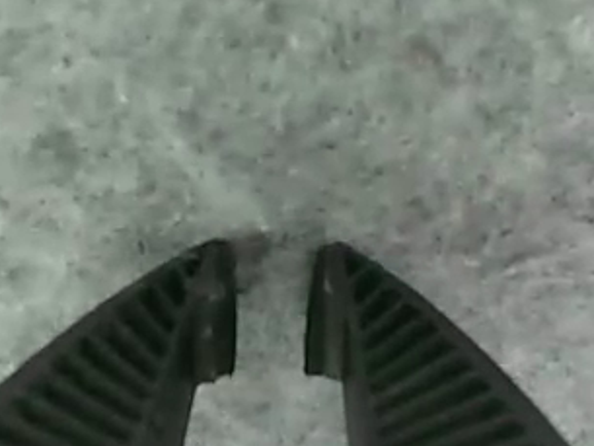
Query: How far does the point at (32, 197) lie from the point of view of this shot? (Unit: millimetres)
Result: roughly 121 mm
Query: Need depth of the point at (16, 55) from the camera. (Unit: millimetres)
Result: roughly 113 mm
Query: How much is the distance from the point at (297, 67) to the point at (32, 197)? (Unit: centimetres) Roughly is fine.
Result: roughly 4 cm
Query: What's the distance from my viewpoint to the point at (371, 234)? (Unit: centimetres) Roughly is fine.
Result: roughly 12 cm
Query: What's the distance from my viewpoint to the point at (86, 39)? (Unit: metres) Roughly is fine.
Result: roughly 0.11 m
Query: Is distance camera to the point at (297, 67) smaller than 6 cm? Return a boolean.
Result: false
